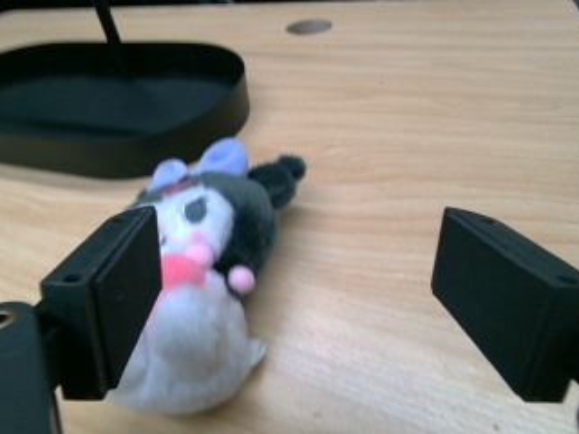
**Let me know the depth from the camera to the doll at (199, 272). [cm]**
About 12.7 centimetres from the camera.

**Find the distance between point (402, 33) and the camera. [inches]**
15.2 inches.

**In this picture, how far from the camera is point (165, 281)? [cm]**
That's 11.4 centimetres.

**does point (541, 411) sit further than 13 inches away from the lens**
no

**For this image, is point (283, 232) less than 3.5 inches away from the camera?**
no

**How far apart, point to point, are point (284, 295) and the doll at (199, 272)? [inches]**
2.2 inches or so.

